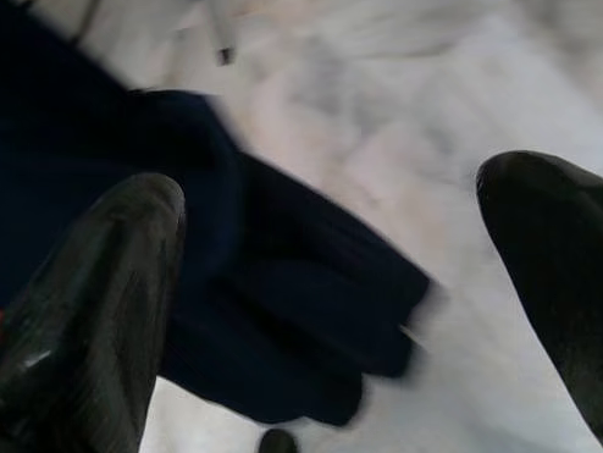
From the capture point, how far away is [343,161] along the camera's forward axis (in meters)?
0.811

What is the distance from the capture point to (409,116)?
2.588 ft

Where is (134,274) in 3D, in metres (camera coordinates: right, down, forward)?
(-0.023, 0.007, 0.067)

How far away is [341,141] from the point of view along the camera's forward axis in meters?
0.820

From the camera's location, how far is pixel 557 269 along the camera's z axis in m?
0.078

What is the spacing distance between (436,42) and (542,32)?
0.526 ft

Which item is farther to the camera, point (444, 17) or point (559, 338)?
point (444, 17)

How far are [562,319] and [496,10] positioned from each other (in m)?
0.842

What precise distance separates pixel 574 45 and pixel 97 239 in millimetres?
868

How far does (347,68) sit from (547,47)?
0.316 metres

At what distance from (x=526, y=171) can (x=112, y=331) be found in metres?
0.071

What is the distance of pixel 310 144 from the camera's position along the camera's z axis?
839 mm

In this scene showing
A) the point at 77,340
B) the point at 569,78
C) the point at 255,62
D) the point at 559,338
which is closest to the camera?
the point at 77,340

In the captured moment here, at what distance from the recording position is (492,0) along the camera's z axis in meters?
0.789

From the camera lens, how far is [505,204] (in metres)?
0.091

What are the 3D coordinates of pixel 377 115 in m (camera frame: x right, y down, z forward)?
(0.126, -0.184, 0.807)

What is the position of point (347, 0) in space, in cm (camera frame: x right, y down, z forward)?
(8.4, -41.7, 88.3)

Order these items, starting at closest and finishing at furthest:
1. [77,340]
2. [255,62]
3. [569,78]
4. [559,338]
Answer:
[77,340], [559,338], [569,78], [255,62]

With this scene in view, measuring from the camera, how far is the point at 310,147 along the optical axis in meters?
0.838

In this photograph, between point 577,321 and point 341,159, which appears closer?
point 577,321

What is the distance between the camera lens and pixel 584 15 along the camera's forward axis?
0.758 metres
